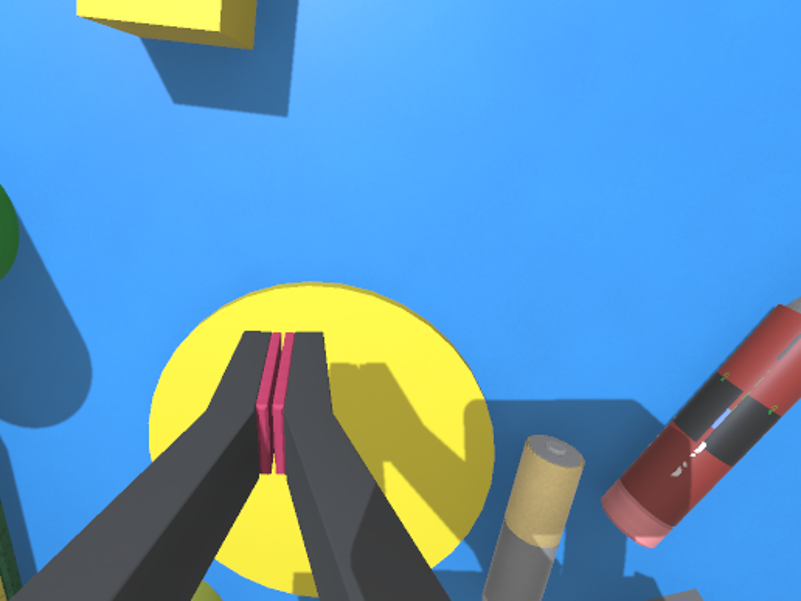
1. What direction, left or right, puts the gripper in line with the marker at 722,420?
Right.
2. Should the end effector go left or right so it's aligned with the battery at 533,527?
Right for the battery at 533,527.
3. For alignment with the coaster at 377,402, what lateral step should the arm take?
2.1 centimetres to the right to line up with the coaster at 377,402.
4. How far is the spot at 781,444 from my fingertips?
I estimate 13.4 centimetres.
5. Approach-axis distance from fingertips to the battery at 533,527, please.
It's 1.5 centimetres.
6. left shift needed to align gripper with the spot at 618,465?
no
